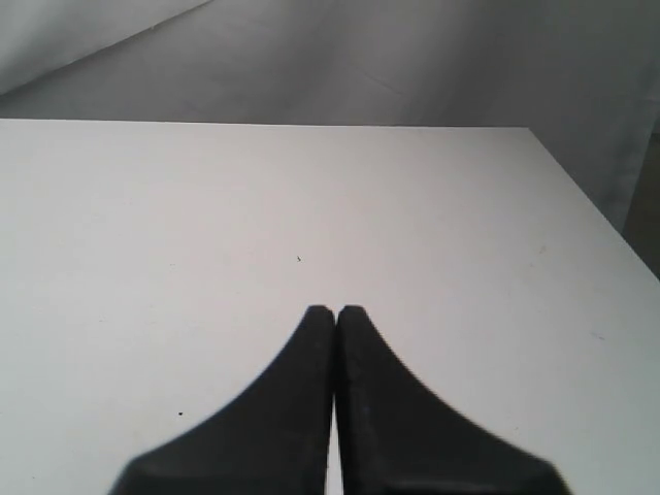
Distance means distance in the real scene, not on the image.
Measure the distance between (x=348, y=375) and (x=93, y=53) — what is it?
891 mm

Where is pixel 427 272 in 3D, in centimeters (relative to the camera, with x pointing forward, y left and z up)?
(41.9, -8.1, -3.9)

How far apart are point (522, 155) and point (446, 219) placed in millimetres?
181

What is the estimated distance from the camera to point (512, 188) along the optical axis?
534 millimetres

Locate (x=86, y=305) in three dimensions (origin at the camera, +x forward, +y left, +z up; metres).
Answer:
(0.375, 0.178, -0.059)

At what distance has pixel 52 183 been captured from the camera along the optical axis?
51.1 cm

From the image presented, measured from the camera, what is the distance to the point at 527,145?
2.031 feet

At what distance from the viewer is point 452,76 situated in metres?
0.821

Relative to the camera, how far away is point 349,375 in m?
0.086

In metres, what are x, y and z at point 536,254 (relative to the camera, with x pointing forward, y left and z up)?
(0.444, -0.181, -0.025)

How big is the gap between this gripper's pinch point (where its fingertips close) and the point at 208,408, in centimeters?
21.6

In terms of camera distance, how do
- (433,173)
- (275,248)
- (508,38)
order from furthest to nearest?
1. (508,38)
2. (433,173)
3. (275,248)

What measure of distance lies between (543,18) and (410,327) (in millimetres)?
604

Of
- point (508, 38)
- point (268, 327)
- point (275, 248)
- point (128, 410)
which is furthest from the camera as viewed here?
point (508, 38)

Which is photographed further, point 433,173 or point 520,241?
point 433,173

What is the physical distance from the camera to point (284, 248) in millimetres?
438

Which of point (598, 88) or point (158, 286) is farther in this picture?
point (598, 88)

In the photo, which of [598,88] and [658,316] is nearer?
[658,316]

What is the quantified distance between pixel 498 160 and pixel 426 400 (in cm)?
55.0

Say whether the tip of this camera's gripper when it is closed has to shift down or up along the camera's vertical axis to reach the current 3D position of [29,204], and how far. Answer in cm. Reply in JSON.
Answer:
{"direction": "up", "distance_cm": 5.3}

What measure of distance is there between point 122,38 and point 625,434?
0.837 meters

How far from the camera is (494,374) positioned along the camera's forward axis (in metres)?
0.337

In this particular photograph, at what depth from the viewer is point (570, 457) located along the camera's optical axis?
0.291 meters

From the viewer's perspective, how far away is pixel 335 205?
497 millimetres

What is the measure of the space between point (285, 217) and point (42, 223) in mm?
214

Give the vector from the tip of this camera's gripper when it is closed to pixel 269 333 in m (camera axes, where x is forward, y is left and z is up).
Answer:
(0.238, 0.043, -0.042)

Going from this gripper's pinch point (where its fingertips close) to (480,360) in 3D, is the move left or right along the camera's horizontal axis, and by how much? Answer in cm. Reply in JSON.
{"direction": "right", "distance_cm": 10.1}
